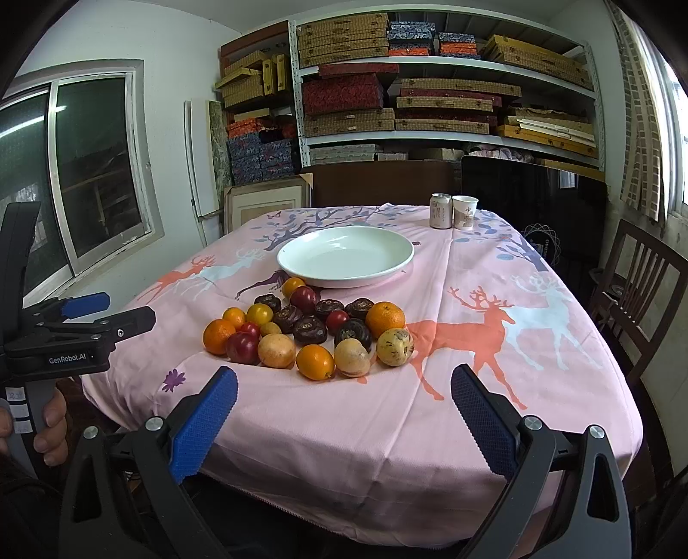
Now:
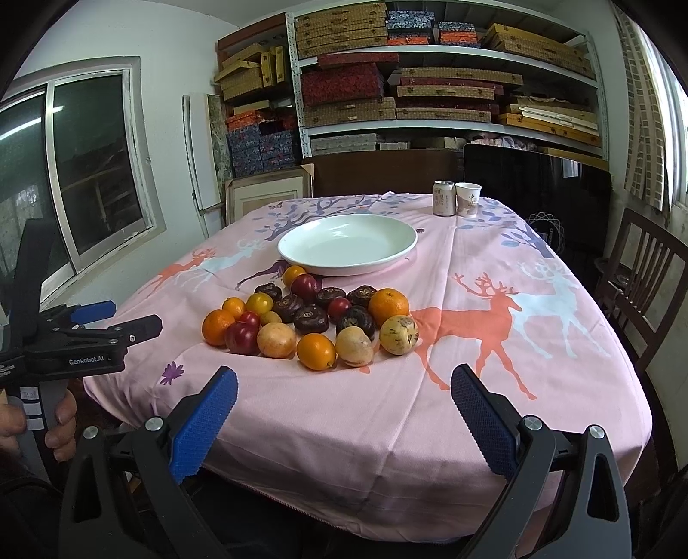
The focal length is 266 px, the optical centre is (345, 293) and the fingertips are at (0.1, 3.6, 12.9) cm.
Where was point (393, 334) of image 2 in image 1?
[390, 346]
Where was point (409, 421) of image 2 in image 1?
[404, 429]
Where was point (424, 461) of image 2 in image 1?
[418, 468]
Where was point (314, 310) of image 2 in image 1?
[313, 322]
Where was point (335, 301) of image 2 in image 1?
[333, 313]
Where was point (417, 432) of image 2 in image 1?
[412, 440]
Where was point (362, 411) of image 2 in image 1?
[358, 420]
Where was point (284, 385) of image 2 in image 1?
[283, 394]
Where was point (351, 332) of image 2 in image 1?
[349, 344]
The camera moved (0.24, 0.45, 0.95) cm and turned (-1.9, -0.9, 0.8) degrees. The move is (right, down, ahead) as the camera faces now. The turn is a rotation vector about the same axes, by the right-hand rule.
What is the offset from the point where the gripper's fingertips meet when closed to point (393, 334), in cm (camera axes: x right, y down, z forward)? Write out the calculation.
In image 1: (390, 346)
Lens distortion: small
Without the rotation = (390, 346) rotated by (1.9, 0.9, -0.8) degrees = (395, 336)
Parallax in x = 395 − 393 = 2 px, too small to triangulate
Depth by eye ≈ 25.1 cm
Right of the camera = (x − centre x) × depth ÷ focal length = (393 − 345) × 25.1 ÷ 266 = 4.5 cm
Down from the camera = (y − centre y) × depth ÷ focal length = (334 − 293) × 25.1 ÷ 266 = 3.9 cm
Offset = (right, down, depth) − fingertips = (4.5, 3.9, 25.1) − (0.1, 3.6, 12.9) = (4.4, 0.3, 12.2) cm
Between the fingers? no
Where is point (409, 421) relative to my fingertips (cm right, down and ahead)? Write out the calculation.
In image 1: (404, 429)
Lens distortion: too large to triangulate
Depth by eye ≈ 18.5 cm
Right of the camera ≈ 4.9 cm
Down from the camera ≈ 9.9 cm
Offset = (right, down, depth) − fingertips = (4.9, 9.9, 18.5) − (0.1, 3.6, 12.9) = (4.8, 6.3, 5.6) cm
Between the fingers? no
